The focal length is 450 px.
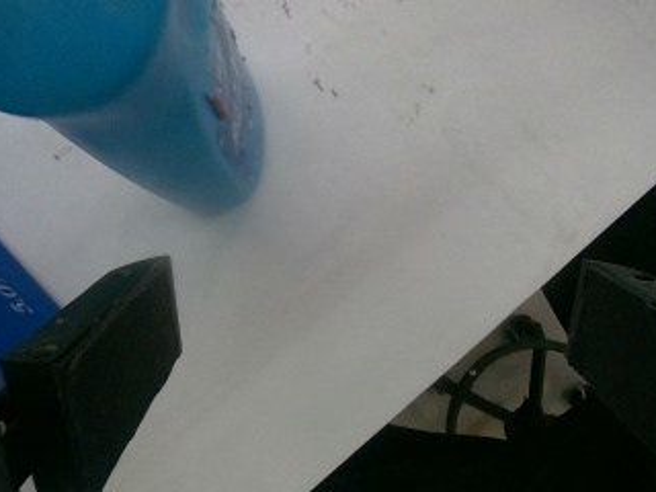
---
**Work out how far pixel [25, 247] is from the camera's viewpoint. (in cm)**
23.1 centimetres

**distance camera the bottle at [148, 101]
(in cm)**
9.5 centimetres

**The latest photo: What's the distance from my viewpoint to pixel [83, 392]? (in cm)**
6.3 centimetres

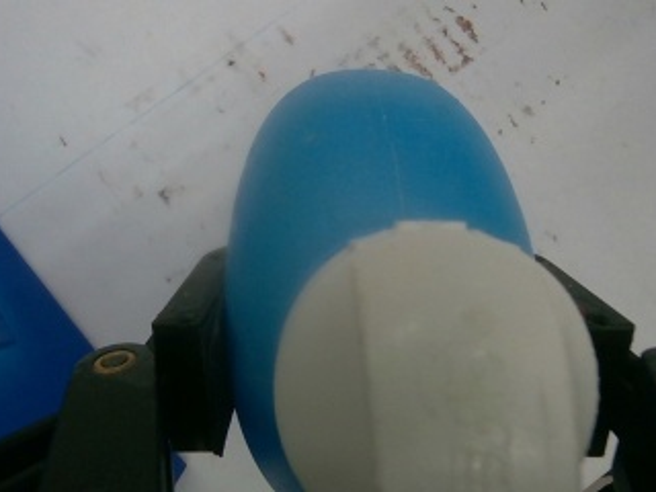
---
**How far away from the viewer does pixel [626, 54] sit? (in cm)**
23.9 centimetres

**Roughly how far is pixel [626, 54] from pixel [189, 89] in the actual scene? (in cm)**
23.4 centimetres

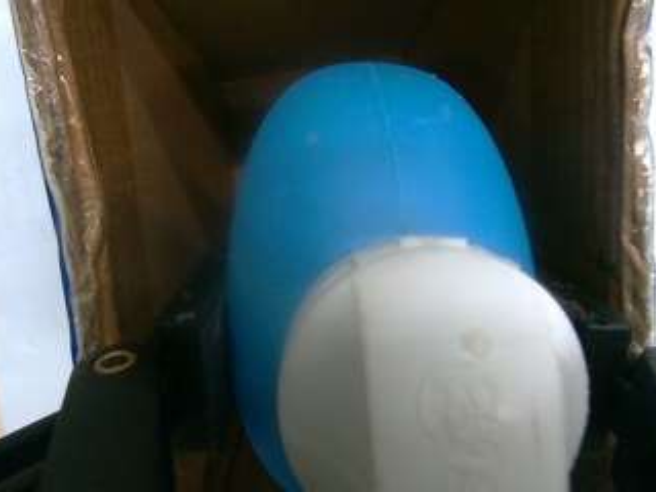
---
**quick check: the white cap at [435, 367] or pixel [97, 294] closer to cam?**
the white cap at [435, 367]

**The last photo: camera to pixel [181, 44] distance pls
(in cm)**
14.6 centimetres

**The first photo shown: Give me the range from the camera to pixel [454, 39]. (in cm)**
24.4 centimetres

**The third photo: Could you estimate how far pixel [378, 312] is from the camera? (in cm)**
5.7 centimetres

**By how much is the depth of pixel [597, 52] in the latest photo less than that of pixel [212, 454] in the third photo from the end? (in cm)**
15.6 centimetres

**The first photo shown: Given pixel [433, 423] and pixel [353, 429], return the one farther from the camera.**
pixel [433, 423]

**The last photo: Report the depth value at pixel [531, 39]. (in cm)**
9.8 centimetres

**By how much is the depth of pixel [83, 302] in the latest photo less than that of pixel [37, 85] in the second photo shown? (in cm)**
14.8 centimetres

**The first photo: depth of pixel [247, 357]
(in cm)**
23.5 centimetres

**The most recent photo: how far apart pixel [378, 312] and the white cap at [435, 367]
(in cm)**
1.0 centimetres

